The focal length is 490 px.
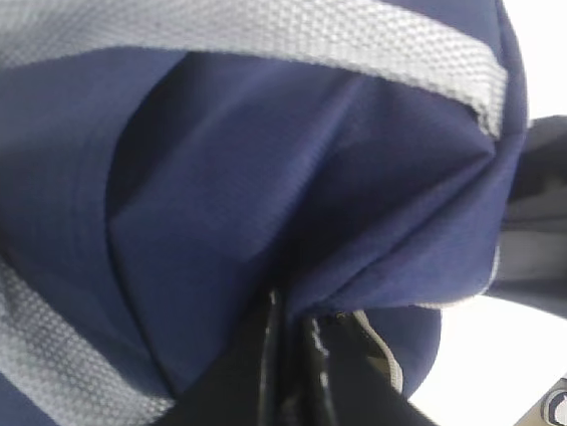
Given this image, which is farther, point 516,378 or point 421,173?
point 516,378

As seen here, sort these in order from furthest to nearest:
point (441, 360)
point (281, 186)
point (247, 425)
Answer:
point (441, 360), point (281, 186), point (247, 425)

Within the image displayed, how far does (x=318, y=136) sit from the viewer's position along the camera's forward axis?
3.93 inches

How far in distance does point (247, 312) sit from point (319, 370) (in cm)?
2.4

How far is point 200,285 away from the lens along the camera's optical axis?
104 mm

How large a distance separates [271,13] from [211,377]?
69 mm

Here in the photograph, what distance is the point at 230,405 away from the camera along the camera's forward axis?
7.3 centimetres

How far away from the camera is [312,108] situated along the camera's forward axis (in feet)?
0.329

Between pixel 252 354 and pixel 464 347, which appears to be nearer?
pixel 252 354

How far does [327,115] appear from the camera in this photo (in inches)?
3.94

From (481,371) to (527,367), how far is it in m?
0.061

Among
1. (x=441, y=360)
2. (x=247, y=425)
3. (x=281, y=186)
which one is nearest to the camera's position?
(x=247, y=425)

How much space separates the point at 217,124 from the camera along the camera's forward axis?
0.326ft

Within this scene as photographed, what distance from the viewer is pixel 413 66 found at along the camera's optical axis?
0.102 metres

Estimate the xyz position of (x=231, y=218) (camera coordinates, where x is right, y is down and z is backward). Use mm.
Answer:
(-11, 1, -100)

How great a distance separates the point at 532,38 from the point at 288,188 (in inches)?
17.57

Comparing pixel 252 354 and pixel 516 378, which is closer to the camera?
pixel 252 354

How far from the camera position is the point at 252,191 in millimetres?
100

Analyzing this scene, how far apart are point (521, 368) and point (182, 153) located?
0.447 m

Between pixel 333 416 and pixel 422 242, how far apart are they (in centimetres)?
4.5

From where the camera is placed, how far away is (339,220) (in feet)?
0.358

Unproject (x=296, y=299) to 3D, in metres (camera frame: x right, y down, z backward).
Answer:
(0.003, 0.018, -0.101)

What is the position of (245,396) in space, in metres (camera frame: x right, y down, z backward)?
(-0.006, 0.027, -0.075)
